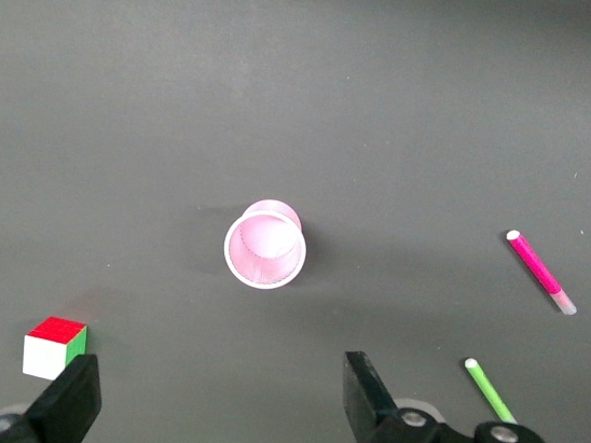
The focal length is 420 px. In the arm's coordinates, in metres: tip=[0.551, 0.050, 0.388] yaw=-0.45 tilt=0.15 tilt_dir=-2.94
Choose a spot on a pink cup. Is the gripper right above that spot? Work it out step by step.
Pink cup: at (265, 245)
Spot straight below the gripper: (277, 217)
Error right in the picture ≈ -0.016 m
Error up in the picture ≈ -0.038 m
Picture right, in the arm's axes = (cos(yaw), sin(yaw)) = (cos(-0.45), sin(-0.45)) = (0.900, -0.435)
Picture up, in the arm's axes = (-sin(yaw), cos(yaw)) = (0.435, 0.900)
Move = error right × picture right + error up × picture up = -0.016 × (0.900, -0.435) + (-0.038) × (0.435, 0.900) = (-0.031, -0.027) m
New position = tip + move = (0.551, 0.050) + (-0.031, -0.027) = (0.520, 0.023) m
Length of the move = √((-0.031)² + (-0.027)²) = 0.041 m
Lined up (within 0.02 m)? 0.041 ≥ 0.02, so no
